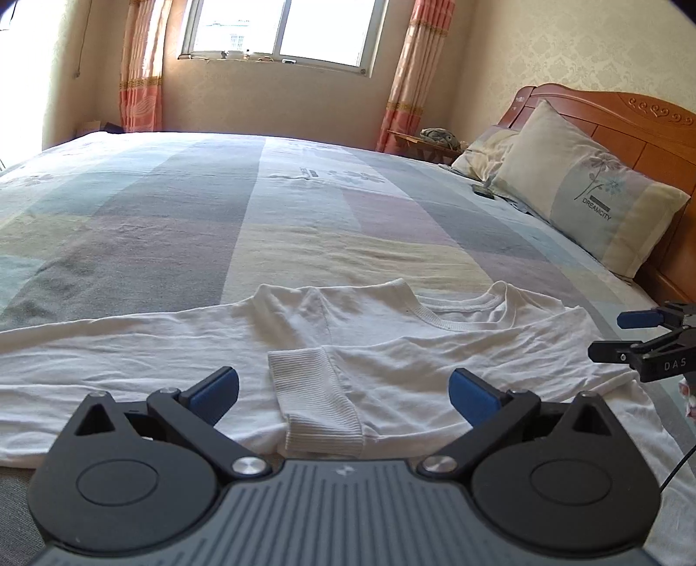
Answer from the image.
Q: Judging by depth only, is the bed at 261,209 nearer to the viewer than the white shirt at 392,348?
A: No.
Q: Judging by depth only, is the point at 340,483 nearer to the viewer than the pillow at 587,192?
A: Yes.
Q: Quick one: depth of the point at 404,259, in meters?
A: Around 0.431 m.
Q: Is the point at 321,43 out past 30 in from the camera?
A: Yes.
